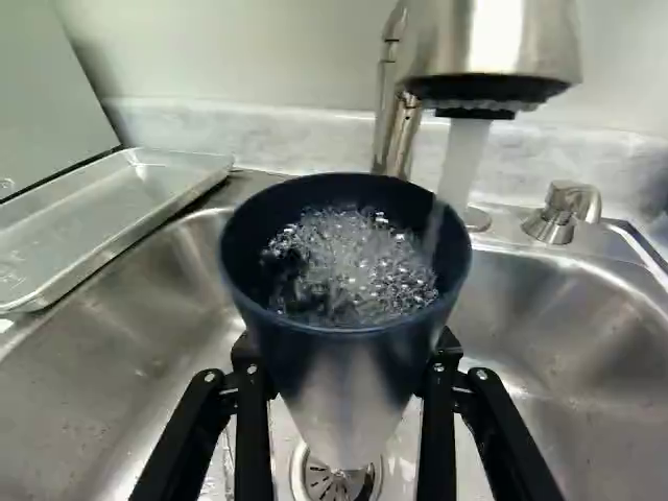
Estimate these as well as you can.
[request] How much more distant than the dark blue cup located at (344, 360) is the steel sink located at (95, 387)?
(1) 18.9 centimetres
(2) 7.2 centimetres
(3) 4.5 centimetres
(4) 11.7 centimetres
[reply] (1) 18.9 centimetres
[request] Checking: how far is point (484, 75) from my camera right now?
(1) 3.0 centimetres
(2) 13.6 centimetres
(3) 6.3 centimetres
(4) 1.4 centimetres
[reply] (3) 6.3 centimetres
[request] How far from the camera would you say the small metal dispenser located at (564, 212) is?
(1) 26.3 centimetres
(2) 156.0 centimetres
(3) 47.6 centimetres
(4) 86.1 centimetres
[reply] (1) 26.3 centimetres
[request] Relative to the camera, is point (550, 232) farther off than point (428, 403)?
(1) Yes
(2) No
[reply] (1) Yes
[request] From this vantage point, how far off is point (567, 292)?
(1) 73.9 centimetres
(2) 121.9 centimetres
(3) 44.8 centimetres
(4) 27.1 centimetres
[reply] (4) 27.1 centimetres
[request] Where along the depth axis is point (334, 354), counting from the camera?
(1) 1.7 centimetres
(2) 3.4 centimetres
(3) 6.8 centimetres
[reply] (3) 6.8 centimetres
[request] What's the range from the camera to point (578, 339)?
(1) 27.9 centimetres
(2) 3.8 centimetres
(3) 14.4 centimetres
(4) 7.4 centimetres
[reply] (1) 27.9 centimetres
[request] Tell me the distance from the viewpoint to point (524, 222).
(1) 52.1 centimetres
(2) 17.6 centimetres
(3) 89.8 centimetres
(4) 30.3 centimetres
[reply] (4) 30.3 centimetres
